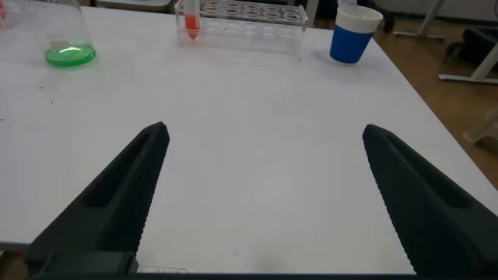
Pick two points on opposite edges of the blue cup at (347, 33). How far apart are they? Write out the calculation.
Real span ~ 6.2 cm
Edge pixels: (334, 31), (369, 38)
Span in the image = sqrt((369 - 334)**2 + (38 - 31)**2) = 36 px
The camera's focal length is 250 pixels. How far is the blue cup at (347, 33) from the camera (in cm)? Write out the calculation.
Depth = focal length * real span / span in the image = 250 * 6.2 / 36 = 43.1 cm
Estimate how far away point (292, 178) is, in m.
0.28
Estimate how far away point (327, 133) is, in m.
0.34
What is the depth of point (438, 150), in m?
0.34
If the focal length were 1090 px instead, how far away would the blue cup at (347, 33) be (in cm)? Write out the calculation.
Depth = focal length * real span / span in the image = 1090 * 6.2 / 36 = 187.7 cm
